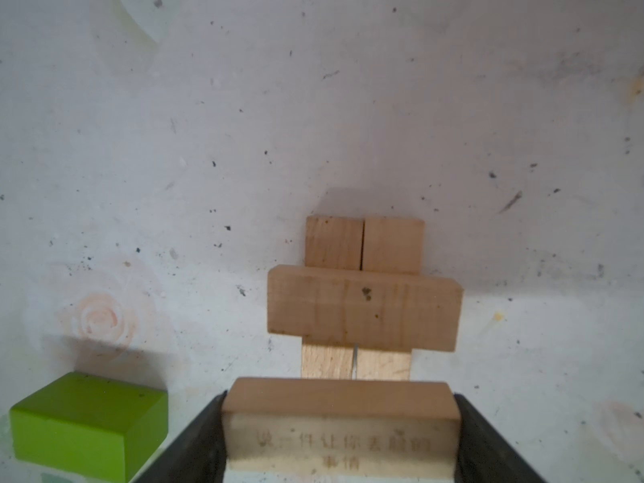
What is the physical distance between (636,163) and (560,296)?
0.059 meters

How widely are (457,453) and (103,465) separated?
0.536 feet

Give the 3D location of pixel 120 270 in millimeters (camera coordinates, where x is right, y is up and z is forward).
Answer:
(-107, -15, 152)

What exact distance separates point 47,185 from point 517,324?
245 mm

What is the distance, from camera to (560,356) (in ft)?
0.392

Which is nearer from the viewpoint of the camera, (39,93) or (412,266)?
(412,266)

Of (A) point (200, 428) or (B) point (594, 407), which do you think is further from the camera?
(B) point (594, 407)

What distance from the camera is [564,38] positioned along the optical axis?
104 mm

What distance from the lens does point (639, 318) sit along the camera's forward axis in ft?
0.366

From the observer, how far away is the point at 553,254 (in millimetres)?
115

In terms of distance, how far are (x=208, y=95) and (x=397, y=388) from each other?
0.140m

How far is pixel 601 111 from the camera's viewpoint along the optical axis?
10.5 cm

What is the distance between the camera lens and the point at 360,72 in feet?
0.390

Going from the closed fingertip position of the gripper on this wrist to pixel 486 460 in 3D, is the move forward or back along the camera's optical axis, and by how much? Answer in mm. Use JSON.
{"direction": "back", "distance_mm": 28}

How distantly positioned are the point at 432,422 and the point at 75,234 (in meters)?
0.188

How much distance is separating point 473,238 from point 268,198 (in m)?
0.098

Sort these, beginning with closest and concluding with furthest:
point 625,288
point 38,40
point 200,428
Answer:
point 200,428
point 625,288
point 38,40

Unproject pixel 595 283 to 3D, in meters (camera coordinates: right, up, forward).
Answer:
(0.124, -0.018, 0.113)

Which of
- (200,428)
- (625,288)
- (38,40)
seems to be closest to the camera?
(200,428)

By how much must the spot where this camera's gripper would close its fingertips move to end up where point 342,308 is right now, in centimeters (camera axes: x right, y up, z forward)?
(0.3, 3.0, 1.3)

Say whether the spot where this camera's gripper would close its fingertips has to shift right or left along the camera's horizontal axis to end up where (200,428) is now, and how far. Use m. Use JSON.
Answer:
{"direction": "left", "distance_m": 0.039}

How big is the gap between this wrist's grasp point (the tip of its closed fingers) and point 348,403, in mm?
13

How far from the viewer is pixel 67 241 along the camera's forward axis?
0.155m

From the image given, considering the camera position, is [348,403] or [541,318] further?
[541,318]

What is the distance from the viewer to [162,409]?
0.508 feet

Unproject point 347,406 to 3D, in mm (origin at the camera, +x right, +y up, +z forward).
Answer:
(8, -48, 81)

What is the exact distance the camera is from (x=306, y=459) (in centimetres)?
8.4
